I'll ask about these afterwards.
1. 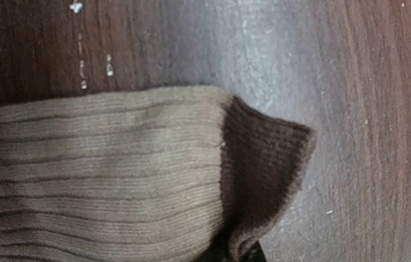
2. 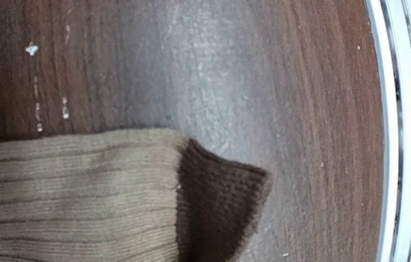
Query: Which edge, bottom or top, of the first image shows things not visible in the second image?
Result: bottom
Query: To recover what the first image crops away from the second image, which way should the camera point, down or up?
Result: up
